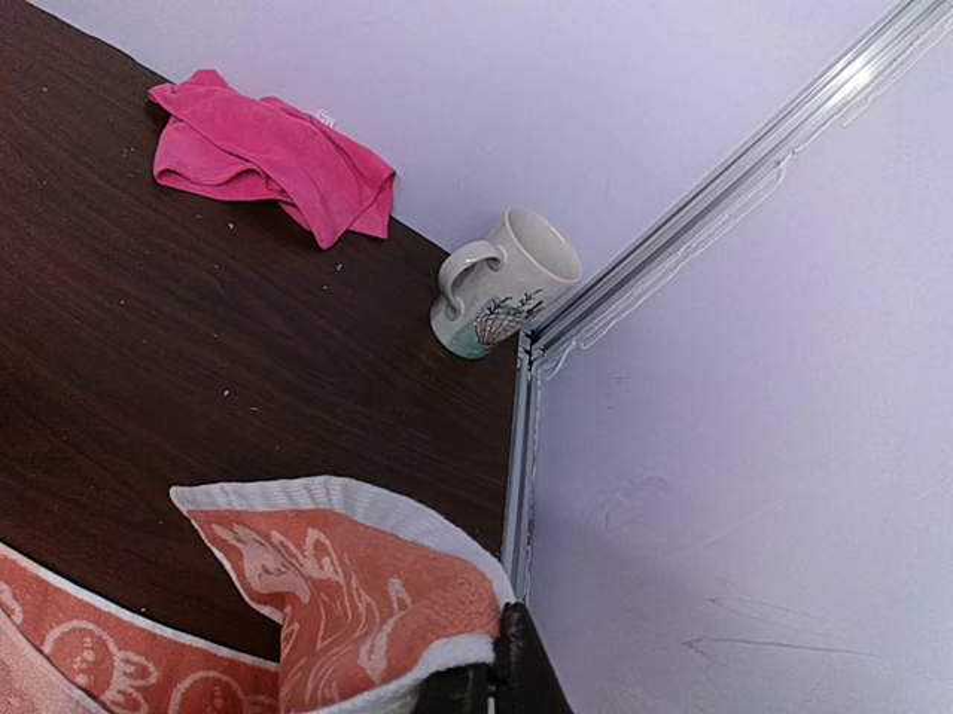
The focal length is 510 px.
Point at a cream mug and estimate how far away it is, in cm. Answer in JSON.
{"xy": [498, 281], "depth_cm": 43.5}
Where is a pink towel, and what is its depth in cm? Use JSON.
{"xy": [230, 148], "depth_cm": 41.6}
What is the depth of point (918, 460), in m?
0.21
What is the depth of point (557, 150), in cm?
50.1
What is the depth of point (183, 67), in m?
0.45
